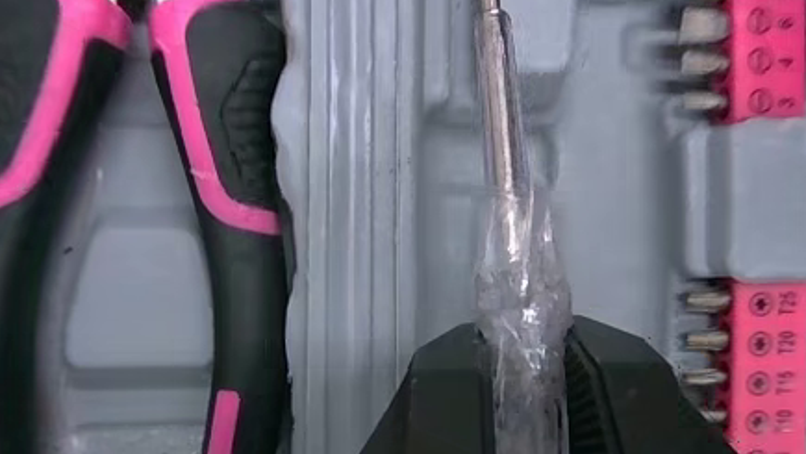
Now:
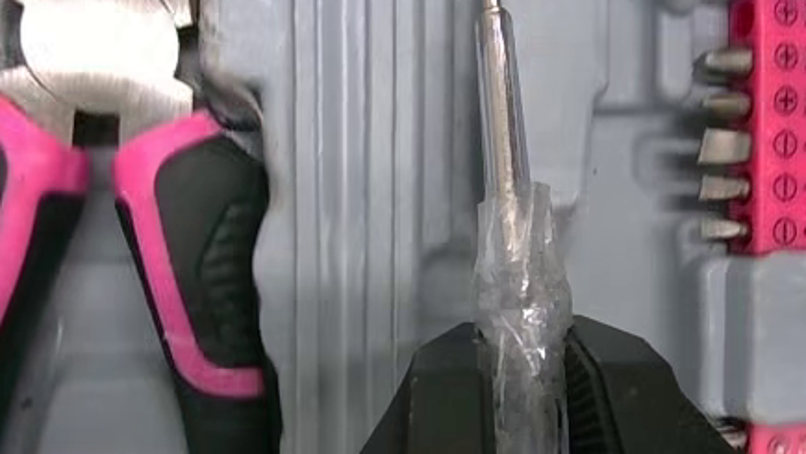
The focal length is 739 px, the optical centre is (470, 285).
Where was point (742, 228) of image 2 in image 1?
[721, 100]
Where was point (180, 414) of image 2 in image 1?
[204, 253]
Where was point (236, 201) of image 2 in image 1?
[257, 56]
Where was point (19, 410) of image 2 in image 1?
[57, 249]
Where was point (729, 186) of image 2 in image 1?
[708, 61]
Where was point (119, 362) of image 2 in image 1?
[148, 206]
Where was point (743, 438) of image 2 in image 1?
[726, 297]
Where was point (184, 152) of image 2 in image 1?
[212, 10]
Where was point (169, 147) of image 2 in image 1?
[200, 4]
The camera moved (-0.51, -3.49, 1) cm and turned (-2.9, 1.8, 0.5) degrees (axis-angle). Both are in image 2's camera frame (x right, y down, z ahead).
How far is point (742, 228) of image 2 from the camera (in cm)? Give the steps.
Same point in image 1: (721, 100)
Lens distortion: small
With the camera's turn undone = (721, 100) rotated by (2.9, -1.8, -0.5) degrees = (697, 60)
Parallax in y = 60 − 228 = -168 px
Pixels from centre = 60 − 285 = -225 px
Depth = (focal length × move down − pixels from centre × move ahead) ÷ parallax = (739 × (-3.49) − (-225) × 1) ÷ (-168) = (-2579.11 − (-225)) ÷ (-168) = -2354.11 ÷ (-168) = 14.0 cm
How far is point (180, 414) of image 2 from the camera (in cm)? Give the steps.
Same point in image 1: (204, 253)
Lens distortion: small
With the camera's turn undone = (204, 253) rotated by (2.9, -1.8, -0.5) degrees = (176, 217)
Parallax in y = 217 − 414 = -197 px
Pixels from centre = 217 − 285 = -68 px
Depth = (focal length × move down − pixels from centre × move ahead) ÷ parallax = (739 × (-3.49) − (-68) × 1) ÷ (-197) = (-2579.11 − (-68)) ÷ (-197) = -2511.11 ÷ (-197) = 12.7 cm
